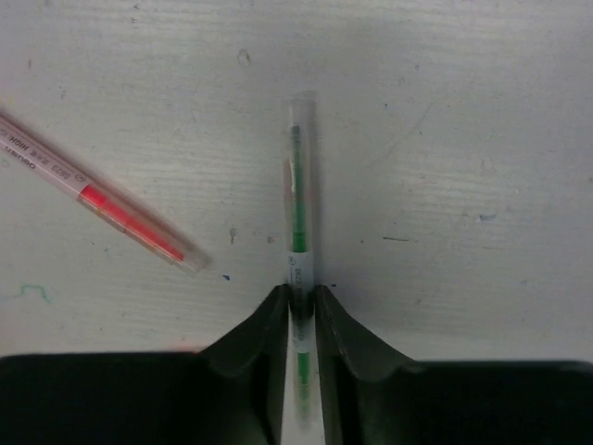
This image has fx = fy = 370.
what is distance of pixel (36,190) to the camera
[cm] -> 14.8 cm
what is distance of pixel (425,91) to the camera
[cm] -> 11.4 cm
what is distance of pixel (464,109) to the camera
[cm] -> 11.5 cm
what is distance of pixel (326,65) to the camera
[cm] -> 11.5 cm
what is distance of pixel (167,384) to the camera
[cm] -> 3.3 cm
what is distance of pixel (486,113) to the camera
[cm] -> 11.4 cm
